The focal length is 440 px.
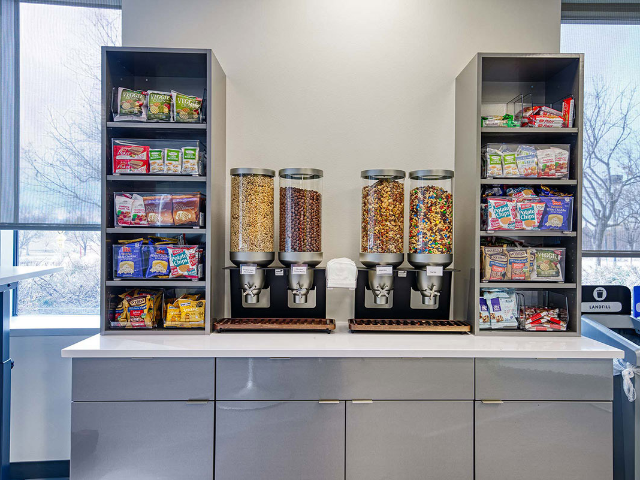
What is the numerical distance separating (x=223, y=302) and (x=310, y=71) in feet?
4.32

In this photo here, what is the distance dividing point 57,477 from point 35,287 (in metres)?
1.06

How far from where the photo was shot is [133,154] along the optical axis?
203 cm

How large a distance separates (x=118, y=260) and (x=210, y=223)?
0.46m

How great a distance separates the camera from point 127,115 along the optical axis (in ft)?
6.69

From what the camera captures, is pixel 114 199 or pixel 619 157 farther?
pixel 619 157

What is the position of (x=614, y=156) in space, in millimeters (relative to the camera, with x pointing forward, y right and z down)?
(2527, 1700, -481)

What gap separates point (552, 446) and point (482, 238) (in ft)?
3.06

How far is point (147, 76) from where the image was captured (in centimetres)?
232

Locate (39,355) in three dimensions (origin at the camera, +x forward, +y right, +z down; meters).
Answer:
(2.47, -1.55, 0.64)

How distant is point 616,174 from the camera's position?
2.53 metres

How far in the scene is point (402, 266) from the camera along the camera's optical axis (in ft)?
7.63

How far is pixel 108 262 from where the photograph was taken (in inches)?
80.7

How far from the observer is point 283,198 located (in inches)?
83.2

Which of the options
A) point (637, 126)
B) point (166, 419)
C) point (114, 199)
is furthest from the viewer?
point (637, 126)

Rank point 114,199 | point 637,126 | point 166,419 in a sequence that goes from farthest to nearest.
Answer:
point 637,126, point 114,199, point 166,419

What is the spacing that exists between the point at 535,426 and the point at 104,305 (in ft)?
6.25

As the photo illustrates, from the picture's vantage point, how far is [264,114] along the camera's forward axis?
2372 millimetres

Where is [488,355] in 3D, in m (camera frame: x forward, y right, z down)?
(1.75, 0.67, 0.46)

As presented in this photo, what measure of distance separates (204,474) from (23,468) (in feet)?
4.58

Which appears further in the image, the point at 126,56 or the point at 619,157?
the point at 619,157

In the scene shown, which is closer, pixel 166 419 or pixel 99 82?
pixel 166 419

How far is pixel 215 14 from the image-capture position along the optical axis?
7.78ft
